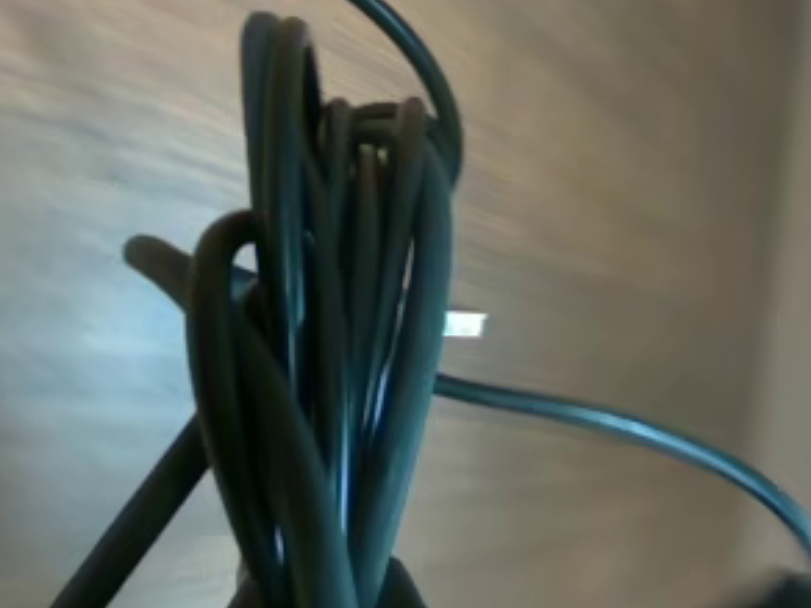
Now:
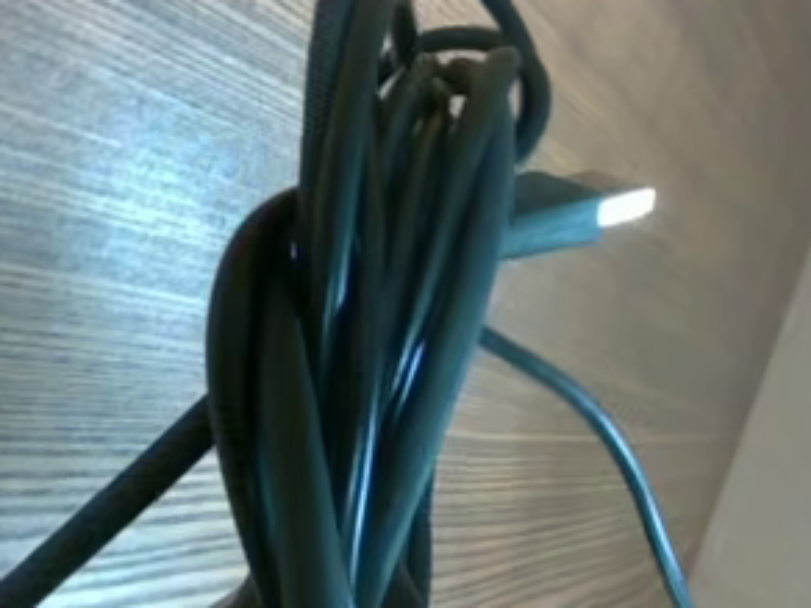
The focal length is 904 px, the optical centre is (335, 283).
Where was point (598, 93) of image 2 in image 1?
[526, 168]
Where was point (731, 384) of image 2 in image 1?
[732, 400]
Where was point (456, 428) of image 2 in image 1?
[464, 483]
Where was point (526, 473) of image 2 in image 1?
[542, 515]
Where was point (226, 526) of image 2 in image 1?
hidden
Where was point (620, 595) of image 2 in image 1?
out of view
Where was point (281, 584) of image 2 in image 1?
on the gripper
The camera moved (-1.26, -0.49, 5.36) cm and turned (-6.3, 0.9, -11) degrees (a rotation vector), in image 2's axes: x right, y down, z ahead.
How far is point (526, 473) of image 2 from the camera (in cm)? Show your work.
In image 1: (542, 515)
Lens distortion: small
With the camera's turn undone = (542, 515) rotated by (6.3, -0.9, 11) degrees = (485, 444)
Parallax in x = 485 − 526 = -41 px
Pixels from centre = 485 − 335 = 150 px
Depth = (focal length × move right − pixels from centre × move ahead) / parallax = (904 × (-1.26) − 150 × 5.36) / (-41) = (-1139.04 − 804) / (-41) = -1943.04 / (-41) = 47.4 cm
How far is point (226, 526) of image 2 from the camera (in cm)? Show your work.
In image 1: hidden, so can't triangulate
Estimated depth ≈ 29.1 cm
